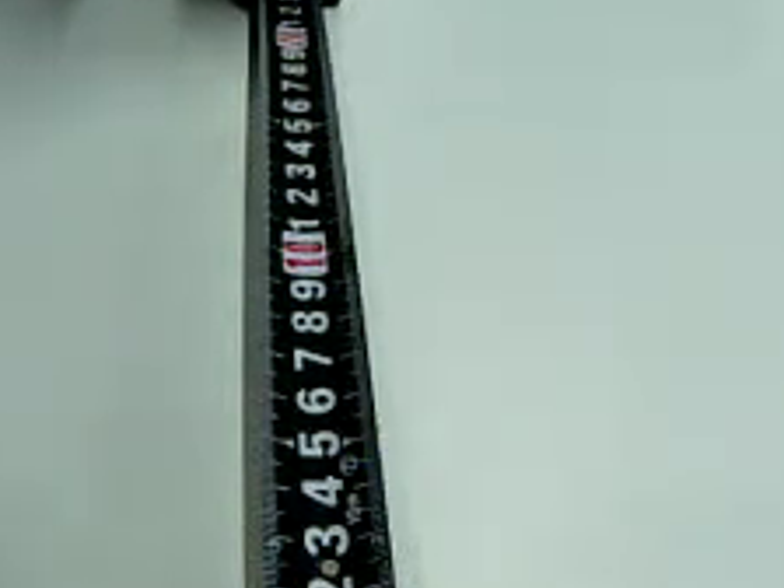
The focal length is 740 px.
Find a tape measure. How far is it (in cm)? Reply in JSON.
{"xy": [327, 551], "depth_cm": 12.3}
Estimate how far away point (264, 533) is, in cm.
12.6
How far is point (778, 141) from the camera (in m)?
0.231
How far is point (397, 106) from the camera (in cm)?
23.2
